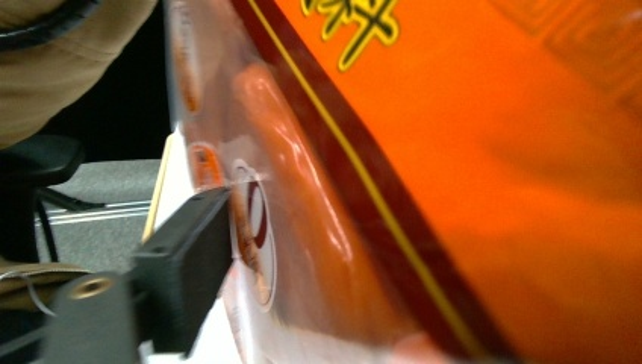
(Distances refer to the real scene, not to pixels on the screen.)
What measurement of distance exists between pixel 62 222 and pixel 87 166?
0.371 m

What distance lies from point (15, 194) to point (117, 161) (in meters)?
1.346

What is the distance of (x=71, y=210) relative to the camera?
1.266m

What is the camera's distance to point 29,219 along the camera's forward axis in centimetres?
37.8

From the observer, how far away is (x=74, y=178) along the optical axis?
1.425 meters

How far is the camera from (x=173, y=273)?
0.071 meters

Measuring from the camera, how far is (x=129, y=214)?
1.275 metres

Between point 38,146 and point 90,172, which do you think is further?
point 90,172

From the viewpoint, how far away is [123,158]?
55.50 inches

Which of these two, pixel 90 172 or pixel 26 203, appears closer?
pixel 26 203

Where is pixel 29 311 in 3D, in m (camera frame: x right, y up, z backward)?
(-0.260, -0.116, -0.293)

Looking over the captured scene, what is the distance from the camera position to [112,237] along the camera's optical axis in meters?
1.179

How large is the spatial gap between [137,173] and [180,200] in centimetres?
132.5

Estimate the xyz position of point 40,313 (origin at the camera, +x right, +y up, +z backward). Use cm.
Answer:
(-25.6, -12.0, -29.9)

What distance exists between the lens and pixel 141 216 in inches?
50.09

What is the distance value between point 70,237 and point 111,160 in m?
0.374

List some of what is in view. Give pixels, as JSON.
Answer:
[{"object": "packet", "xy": [455, 152]}]
